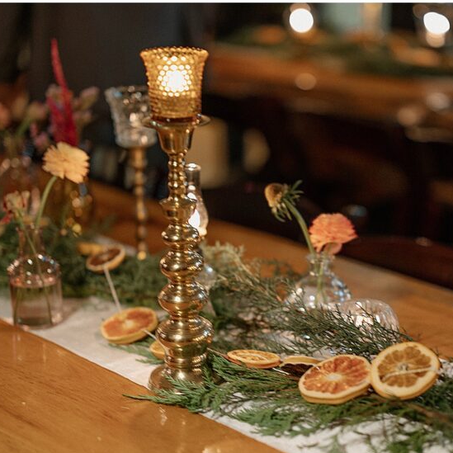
Along its longest axis, the clear glass vase @ (35, 283) measures 0.11 m.
The clear glass vase @ (35, 283) is at a depth of 1.61 m.
Edge to edge, the clear glass vase @ (35, 283) spans 0.06 m.
